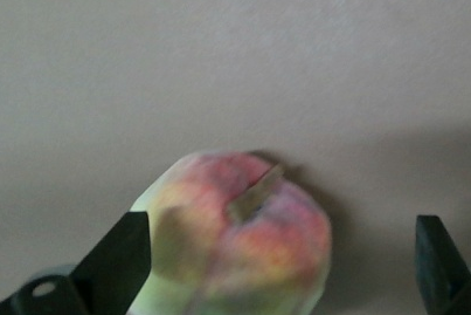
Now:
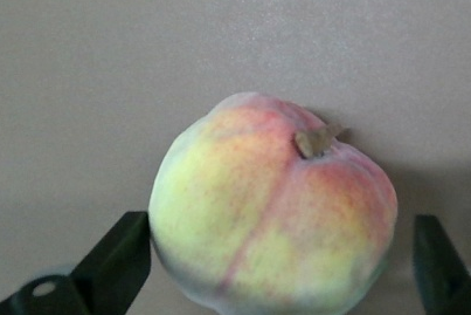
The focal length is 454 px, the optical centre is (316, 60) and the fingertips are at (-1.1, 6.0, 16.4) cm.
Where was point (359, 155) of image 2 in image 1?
[297, 198]
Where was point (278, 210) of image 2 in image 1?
[215, 274]
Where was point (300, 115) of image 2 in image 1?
[242, 170]
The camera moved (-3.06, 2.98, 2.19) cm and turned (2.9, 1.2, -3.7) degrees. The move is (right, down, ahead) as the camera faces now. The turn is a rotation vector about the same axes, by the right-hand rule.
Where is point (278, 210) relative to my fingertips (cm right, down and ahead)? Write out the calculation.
In image 1: (215, 274)
Lens distortion: small
With the camera's turn undone = (215, 274) rotated by (-2.9, -1.2, 3.7) degrees = (187, 296)
Parallax in x = 187 - 278 = -91 px
Pixels from centre = 187 - 316 = -129 px
Depth = (focal length × move right - pixels from centre × move ahead) / parallax = (454 × (-3.06) - (-129) × 2.19) / (-91) = (-1389.24 - (-282.51)) / (-91) = -1106.73 / (-91) = 12.2 cm
Right of the camera = (x - centre x) × depth / focal length = (278 - 316) × 12.2 / 454 = -1.0 cm
Down from the camera = (y - centre y) × depth / focal length = (210 - 60) × 12.2 / 454 = 4.0 cm
Offset = (right, down, depth) - fingertips = (-1.0, 4.0, 12.2) - (-1.1, 6.0, 16.4) = (0.1, -2.0, -4.2) cm
Would closing now pinch that exact spot? no
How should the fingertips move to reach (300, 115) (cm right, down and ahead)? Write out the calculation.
In image 1: (242, 170)
Lens distortion: small
With the camera's turn undone = (242, 170) rotated by (-2.9, -1.2, 3.7) degrees = (223, 190)
Parallax in x = 223 - 300 = -77 px
Pixels from centre = 223 - 316 = -93 px
Depth = (focal length × move right - pixels from centre × move ahead) / parallax = (454 × (-3.06) - (-93) × 2.19) / (-77) = (-1389.24 - (-203.67)) / (-77) = -1185.57 / (-77) = 15.4 cm
Right of the camera = (x - centre x) × depth / focal length = (300 - 316) × 15.4 / 454 = -0.5 cm
Down from the camera = (y - centre y) × depth / focal length = (115 - 60) × 15.4 / 454 = 1.9 cm
Offset = (right, down, depth) - fingertips = (-0.5, 1.9, 15.4) - (-1.1, 6.0, 16.4) = (0.6, -4.1, -1.0) cm
Would closing now pinch that exact spot? no
